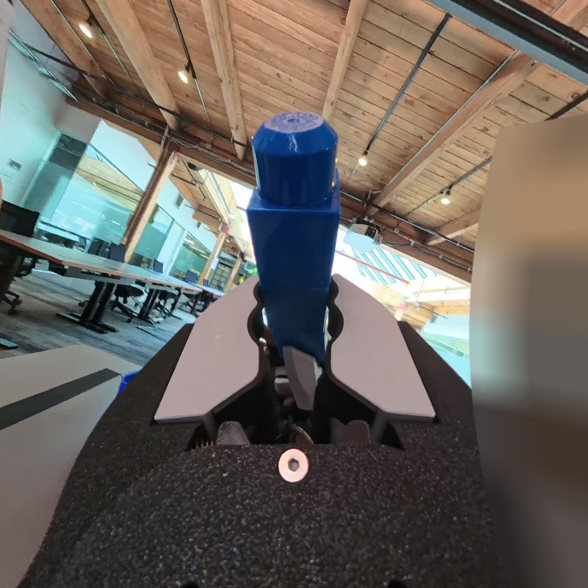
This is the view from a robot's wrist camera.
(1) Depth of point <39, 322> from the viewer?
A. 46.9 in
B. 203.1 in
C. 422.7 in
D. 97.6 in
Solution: D.
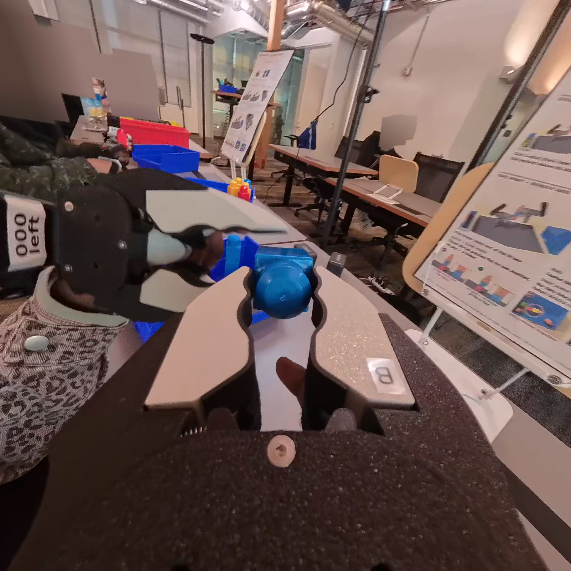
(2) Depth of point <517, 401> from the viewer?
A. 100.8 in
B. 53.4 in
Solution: B.
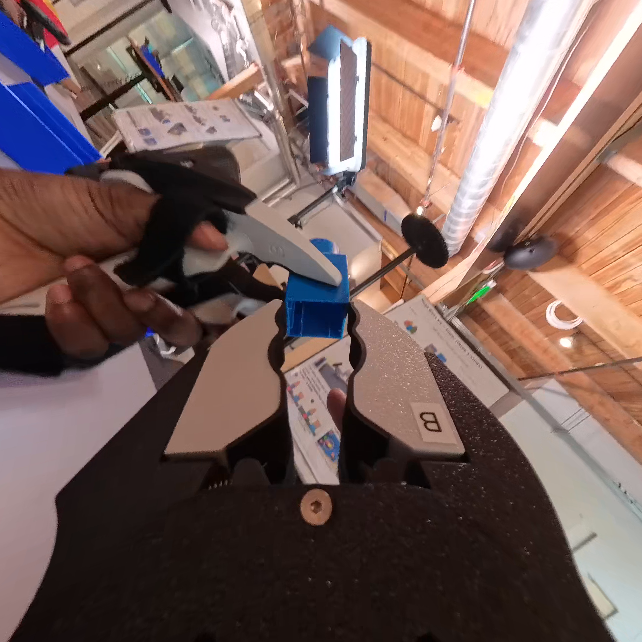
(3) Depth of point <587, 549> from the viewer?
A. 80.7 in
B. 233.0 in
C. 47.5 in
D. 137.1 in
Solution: D.
